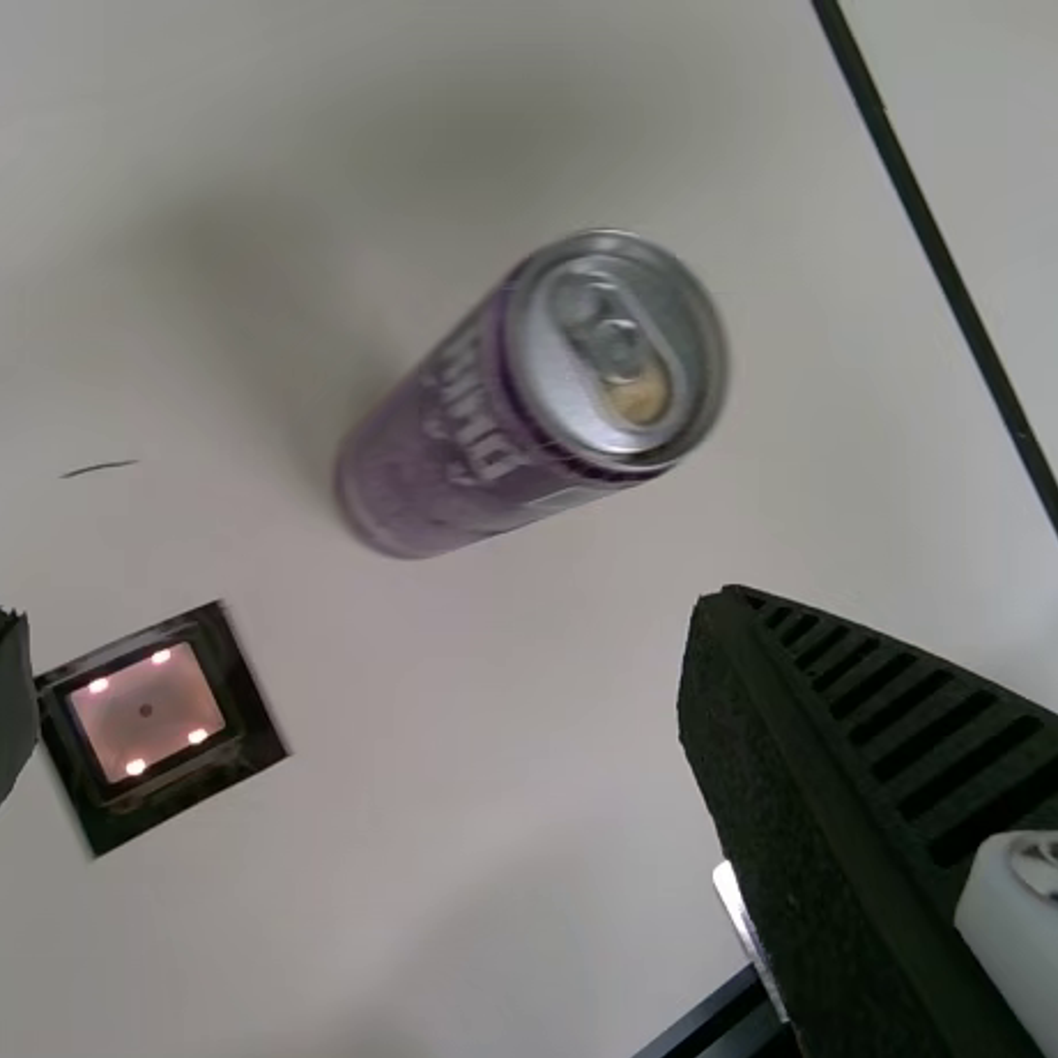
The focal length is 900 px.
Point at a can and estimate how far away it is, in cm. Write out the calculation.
Location: (477, 426)
Endpoints: (451, 333), (612, 494)
Apparent size = √((612 − 451)² + (494 − 333)²) = 228 px
Physical size ≈ 5.6 cm
Depth = focal length × physical size / apparent size = 900 × 5.6 / 228 = 22.1 cm
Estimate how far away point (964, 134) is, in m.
0.463
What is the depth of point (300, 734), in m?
0.311
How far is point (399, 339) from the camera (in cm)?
34.2
